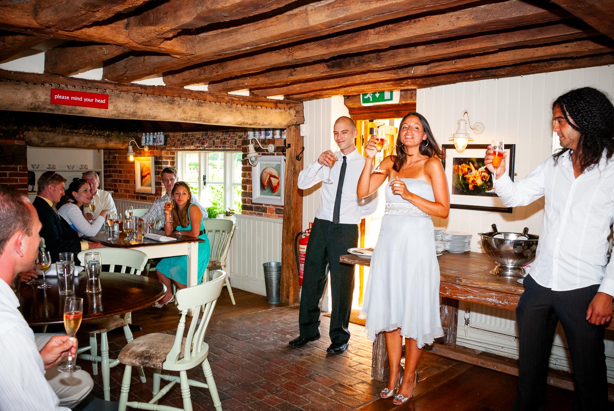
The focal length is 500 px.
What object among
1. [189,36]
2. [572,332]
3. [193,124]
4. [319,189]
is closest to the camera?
[572,332]

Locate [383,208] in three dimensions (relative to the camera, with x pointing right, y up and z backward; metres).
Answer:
(0.94, -0.04, -6.10)

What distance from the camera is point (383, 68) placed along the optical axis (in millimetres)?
4098

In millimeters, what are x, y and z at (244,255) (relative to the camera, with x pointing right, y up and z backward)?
(-835, -664, -6594)

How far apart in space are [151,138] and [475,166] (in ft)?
18.1

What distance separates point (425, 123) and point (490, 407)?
1904 mm

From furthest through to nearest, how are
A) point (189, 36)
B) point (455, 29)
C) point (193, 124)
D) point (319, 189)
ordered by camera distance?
point (193, 124)
point (319, 189)
point (189, 36)
point (455, 29)

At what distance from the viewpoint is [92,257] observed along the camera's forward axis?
9.70 ft

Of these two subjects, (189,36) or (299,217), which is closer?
(189,36)

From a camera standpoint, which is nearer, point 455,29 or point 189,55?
point 455,29

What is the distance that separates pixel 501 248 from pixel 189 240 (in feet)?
9.85

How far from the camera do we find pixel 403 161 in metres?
3.30

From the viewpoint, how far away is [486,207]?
4.25m

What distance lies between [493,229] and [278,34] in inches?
76.5

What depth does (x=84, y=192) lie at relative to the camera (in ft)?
16.6

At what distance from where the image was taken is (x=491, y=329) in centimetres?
425

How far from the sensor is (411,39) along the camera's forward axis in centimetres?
306

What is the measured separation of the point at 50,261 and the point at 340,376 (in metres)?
2.17

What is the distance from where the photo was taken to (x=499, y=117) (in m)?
4.19

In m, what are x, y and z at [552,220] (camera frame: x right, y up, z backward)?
(1.20, -0.07, -2.41)

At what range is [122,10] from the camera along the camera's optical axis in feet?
8.76

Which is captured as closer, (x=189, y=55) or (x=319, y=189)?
(x=189, y=55)

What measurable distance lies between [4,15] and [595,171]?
3.05m
